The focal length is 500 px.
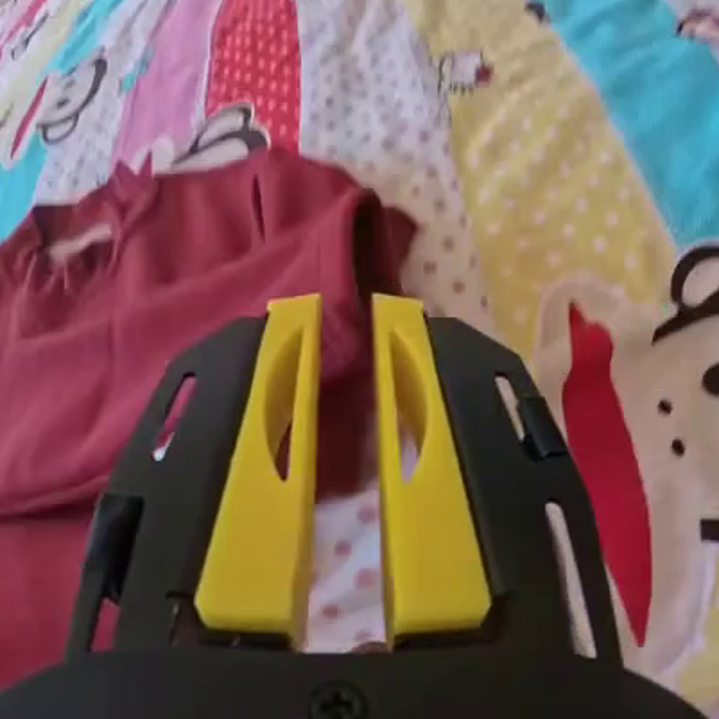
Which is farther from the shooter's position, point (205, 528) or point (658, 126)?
point (658, 126)

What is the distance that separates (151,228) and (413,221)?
9.28 inches

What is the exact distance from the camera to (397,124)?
392mm

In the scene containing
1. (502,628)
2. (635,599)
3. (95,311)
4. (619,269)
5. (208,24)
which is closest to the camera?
(502,628)

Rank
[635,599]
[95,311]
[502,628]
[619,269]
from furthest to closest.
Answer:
[95,311] → [619,269] → [635,599] → [502,628]

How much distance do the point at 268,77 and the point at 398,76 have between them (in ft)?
0.523

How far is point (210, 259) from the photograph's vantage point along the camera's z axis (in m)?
0.381

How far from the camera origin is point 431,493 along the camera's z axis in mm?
76

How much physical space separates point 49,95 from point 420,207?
707mm

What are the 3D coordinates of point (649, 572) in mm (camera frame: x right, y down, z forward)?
(142, 106, 212)

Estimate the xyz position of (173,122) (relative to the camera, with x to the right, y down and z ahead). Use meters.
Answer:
(-0.215, -0.270, 0.512)

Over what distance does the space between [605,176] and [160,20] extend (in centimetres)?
73.5

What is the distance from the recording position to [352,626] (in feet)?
0.778

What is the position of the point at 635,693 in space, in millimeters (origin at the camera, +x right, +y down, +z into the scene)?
(33, 40, 48)

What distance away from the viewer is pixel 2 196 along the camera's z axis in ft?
1.888

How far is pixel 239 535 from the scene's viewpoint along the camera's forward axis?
0.069 meters

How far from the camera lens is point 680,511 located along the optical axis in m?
0.220

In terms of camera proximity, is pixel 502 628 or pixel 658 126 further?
pixel 658 126

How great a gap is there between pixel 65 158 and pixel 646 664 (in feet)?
2.497

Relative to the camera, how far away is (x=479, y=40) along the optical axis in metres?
0.414

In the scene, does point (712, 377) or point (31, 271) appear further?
point (31, 271)

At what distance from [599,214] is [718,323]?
0.350ft

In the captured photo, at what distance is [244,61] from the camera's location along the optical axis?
514 millimetres
